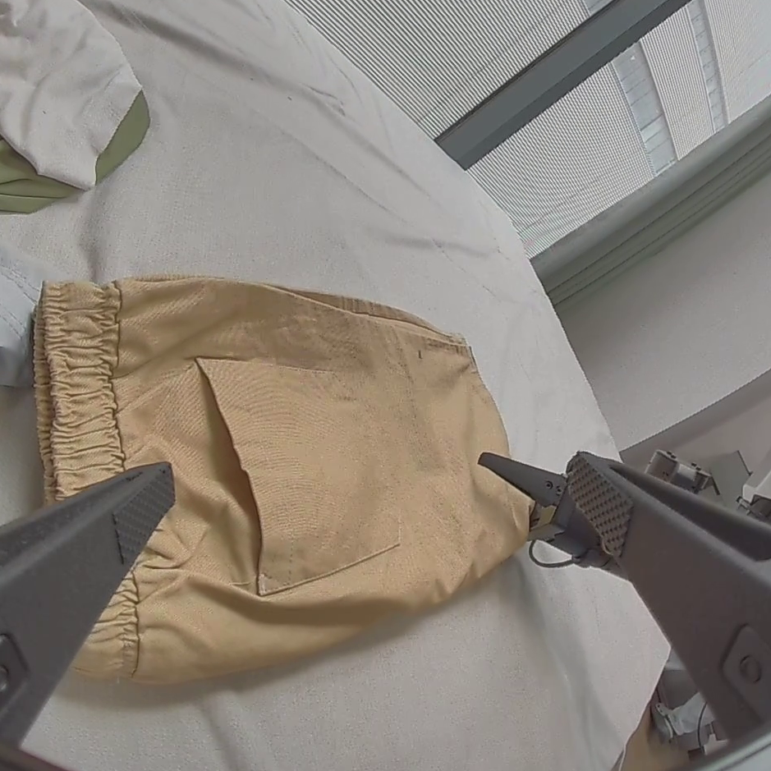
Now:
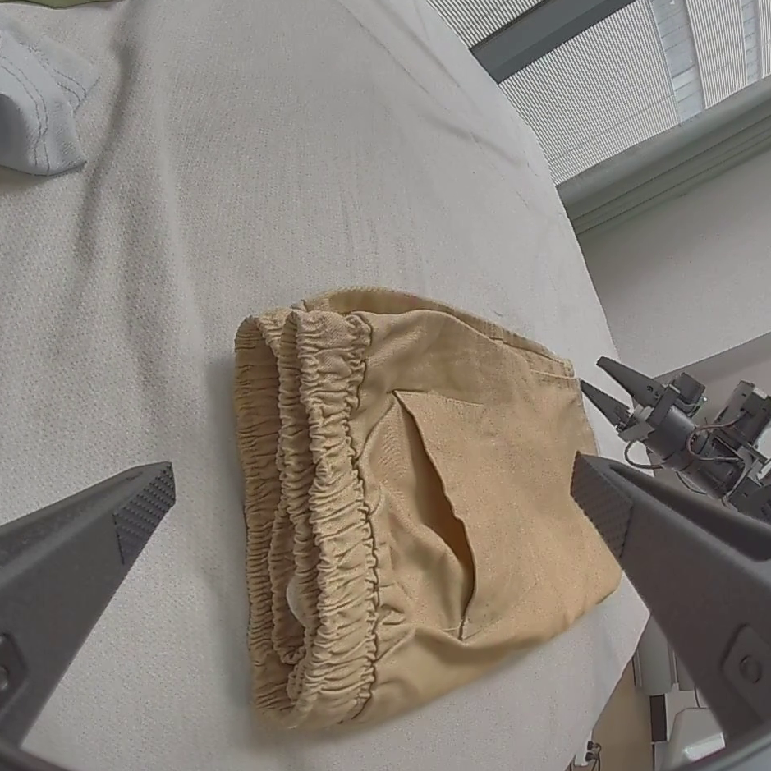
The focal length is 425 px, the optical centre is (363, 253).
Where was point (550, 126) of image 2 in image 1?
[525, 195]
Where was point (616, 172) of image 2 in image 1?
[590, 239]
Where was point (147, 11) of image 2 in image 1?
[111, 199]
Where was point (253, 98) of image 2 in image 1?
[211, 268]
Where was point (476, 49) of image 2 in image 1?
[444, 137]
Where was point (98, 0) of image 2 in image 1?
[66, 196]
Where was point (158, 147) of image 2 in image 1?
hidden
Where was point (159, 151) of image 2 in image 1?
hidden
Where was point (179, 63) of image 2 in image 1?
[141, 250]
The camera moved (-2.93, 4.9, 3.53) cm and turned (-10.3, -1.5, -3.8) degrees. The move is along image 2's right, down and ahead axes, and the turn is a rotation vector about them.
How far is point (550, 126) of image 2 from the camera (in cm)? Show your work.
Same point in image 1: (525, 195)
Lens distortion: too large to triangulate
Estimated depth ~ 155.0 cm
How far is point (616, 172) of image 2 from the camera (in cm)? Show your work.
Same point in image 1: (590, 239)
Lens distortion: too large to triangulate
Estimated depth ~ 161.0 cm
